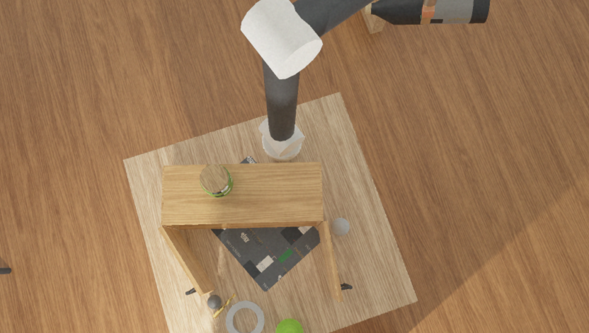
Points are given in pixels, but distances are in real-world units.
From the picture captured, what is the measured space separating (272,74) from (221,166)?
0.385 m

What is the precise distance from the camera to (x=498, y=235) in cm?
207.2

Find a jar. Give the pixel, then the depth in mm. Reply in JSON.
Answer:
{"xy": [216, 180], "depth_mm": 1174}

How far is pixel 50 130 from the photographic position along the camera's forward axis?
6.993 ft

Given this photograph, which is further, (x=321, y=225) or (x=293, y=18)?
(x=321, y=225)

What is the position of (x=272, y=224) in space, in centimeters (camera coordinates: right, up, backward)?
(-7.1, -18.4, -144.2)

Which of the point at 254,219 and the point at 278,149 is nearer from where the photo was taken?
the point at 254,219

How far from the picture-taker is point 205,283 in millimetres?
1314

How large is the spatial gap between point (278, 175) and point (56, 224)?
130.2 centimetres

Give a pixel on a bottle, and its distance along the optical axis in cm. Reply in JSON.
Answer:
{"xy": [442, 14], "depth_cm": 117.7}

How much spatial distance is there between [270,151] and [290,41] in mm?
735

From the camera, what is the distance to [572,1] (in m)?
2.316

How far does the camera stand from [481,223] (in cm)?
208.1

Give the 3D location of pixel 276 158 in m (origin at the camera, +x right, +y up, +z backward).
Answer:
(-0.058, 0.027, -1.457)

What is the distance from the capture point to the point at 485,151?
2.149 m

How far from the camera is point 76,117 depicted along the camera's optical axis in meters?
2.147

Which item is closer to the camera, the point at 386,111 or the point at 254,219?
the point at 254,219

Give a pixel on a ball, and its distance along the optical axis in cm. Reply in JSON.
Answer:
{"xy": [340, 226], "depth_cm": 139.4}

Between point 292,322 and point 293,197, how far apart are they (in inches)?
14.83

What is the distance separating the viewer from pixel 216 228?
1.437m
